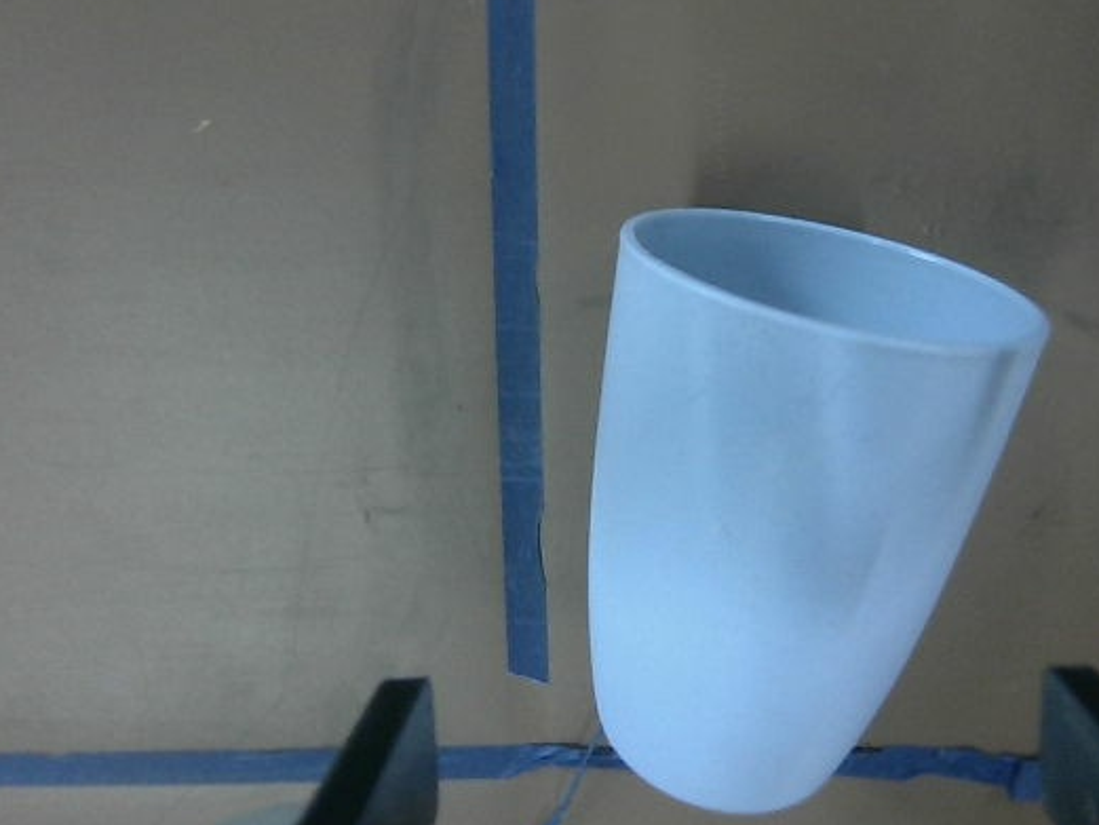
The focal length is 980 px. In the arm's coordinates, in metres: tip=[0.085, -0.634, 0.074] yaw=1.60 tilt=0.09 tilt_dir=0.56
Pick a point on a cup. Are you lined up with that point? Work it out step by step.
Cup: at (815, 385)
Spot straight below the gripper: (725, 666)
Error right in the image ~ 0.013 m
Error up in the image ~ 0.053 m
Image right, in the arm's axes = (cos(yaw), sin(yaw)) = (cos(1.60), sin(1.60)) = (-0.029, 1.000)
Image up, in the arm's axes = (-sin(yaw), cos(yaw)) = (-1.000, -0.029)
Move = error right * image right + error up * image up = 0.013 * (-0.029, 1.000) + 0.053 * (-1.000, -0.029) = (-0.053, 0.011) m
Goal = tip + move = (0.085, -0.634) + (-0.053, 0.011) = (0.032, -0.623) m
Distance to move = sqrt((-0.053)**2 + 0.011**2) = 0.054 m
Lined up (within 0.02 m)? 0.054 >= 0.02, so no
